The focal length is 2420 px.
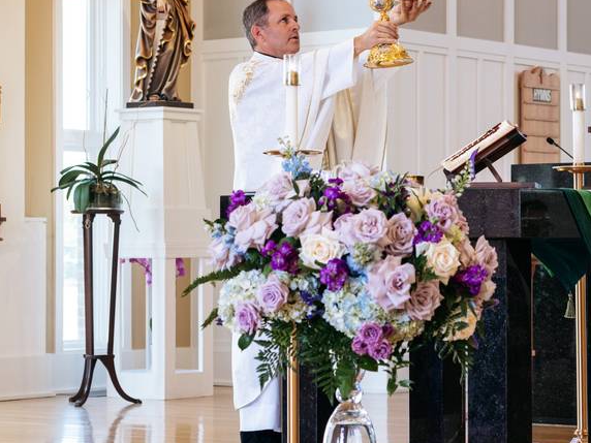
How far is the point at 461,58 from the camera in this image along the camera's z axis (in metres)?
16.8

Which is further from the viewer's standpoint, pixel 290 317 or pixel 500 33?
pixel 500 33

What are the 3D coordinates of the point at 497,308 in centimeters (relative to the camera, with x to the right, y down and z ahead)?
(69, 30, 829)

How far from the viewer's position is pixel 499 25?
17.3 metres

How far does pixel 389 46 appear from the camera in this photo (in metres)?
8.52

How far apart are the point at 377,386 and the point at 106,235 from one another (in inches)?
78.0

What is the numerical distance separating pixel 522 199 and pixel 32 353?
749 cm

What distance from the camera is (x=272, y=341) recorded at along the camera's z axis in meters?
5.70

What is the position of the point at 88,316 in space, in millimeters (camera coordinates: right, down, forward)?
(-1254, 576, 14655)

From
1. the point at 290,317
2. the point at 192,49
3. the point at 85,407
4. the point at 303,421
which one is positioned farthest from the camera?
the point at 192,49

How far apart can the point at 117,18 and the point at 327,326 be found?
11.3 metres

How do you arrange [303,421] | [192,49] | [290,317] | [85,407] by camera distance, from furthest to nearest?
[192,49] → [85,407] → [303,421] → [290,317]

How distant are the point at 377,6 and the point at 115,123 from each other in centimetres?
835

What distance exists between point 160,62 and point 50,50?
962 millimetres

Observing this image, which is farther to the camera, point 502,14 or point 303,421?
point 502,14

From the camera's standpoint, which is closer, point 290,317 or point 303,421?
point 290,317

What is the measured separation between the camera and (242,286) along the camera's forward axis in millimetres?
5526

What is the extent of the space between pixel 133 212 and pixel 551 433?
4198 millimetres

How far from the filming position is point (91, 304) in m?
14.7

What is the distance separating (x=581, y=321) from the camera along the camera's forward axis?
9919 millimetres

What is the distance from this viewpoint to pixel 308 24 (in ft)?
53.6

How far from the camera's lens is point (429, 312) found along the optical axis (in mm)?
5233

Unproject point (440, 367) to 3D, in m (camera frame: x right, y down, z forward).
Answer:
(0.59, 0.59, 9.74)
